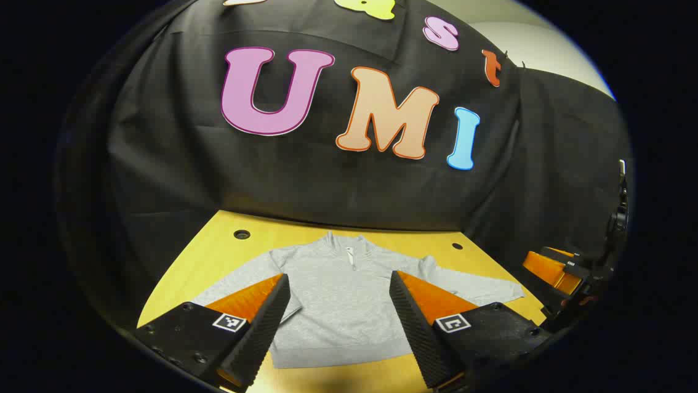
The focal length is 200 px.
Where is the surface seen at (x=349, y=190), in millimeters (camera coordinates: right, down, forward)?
(3, -22, 657)

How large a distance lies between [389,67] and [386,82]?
63mm

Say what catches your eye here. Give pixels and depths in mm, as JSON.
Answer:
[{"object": "yellow counter", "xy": [213, 249], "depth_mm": 429}, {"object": "grey garment", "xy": [337, 298], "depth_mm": 398}]

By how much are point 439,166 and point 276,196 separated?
0.597 meters

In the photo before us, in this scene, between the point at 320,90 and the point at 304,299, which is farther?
the point at 320,90

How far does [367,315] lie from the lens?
35.8 cm

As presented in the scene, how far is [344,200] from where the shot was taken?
67.1 centimetres

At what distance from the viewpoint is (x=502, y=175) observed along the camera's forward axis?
729mm

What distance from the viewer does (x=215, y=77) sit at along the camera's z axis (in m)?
0.377

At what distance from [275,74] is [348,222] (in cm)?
60.7

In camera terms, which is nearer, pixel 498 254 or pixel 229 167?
pixel 229 167

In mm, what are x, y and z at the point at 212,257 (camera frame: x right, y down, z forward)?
(-354, 183, 401)

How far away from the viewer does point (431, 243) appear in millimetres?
728

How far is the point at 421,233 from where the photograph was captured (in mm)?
803

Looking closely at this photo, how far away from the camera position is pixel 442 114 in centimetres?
58.0

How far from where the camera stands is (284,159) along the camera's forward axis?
1.846 ft

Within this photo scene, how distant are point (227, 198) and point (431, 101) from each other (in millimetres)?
795

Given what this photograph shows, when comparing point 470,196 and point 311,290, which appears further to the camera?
point 470,196
